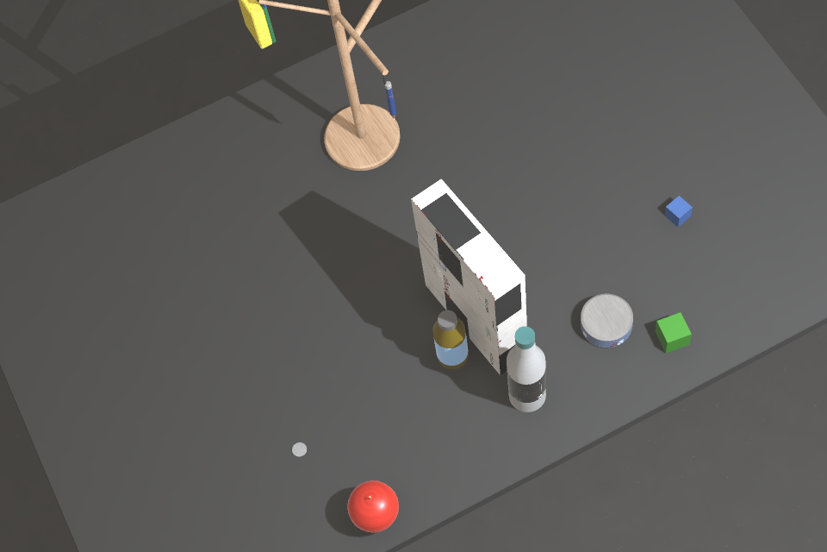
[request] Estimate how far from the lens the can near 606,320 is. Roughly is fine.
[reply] approx. 2.4 m
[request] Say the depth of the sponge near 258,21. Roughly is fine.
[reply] approx. 2.3 m
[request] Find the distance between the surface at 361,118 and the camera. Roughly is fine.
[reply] approx. 2.6 m
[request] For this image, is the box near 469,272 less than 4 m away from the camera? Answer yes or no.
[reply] yes
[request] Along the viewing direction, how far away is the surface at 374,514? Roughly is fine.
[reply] approx. 2.3 m
